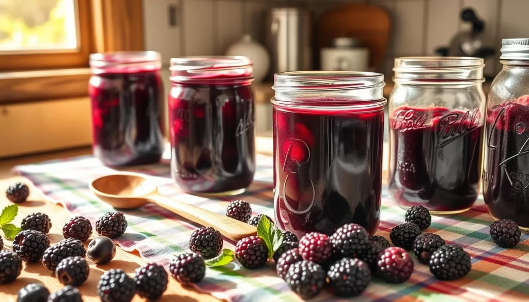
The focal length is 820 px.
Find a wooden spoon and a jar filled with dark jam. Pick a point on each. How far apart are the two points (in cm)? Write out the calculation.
Wooden spoon: pixel (149, 194), depth ~ 70.1 cm
Jar filled with dark jam: pixel (436, 132), depth ~ 64.7 cm
Gap across the image ~ 24.1 cm
Depth gap = 70.1 - 64.7 = 5.4 cm
Straight-line distance = sqrt(gap across the image**2 + depth gap**2) = sqrt(24.1**2 + 5.4**2) = 24.7 cm
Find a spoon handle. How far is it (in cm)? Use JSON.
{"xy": [206, 218], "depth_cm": 62.4}
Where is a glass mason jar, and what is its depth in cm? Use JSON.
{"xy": [327, 149], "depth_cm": 57.9}
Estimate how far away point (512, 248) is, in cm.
58.9
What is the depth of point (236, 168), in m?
0.742
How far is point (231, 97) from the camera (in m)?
0.730
